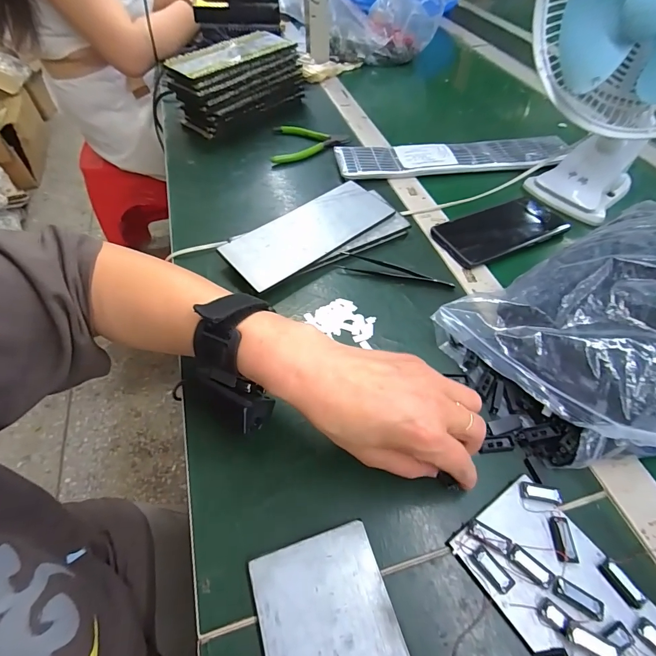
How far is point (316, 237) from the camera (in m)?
0.43
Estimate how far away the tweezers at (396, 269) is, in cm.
41.4
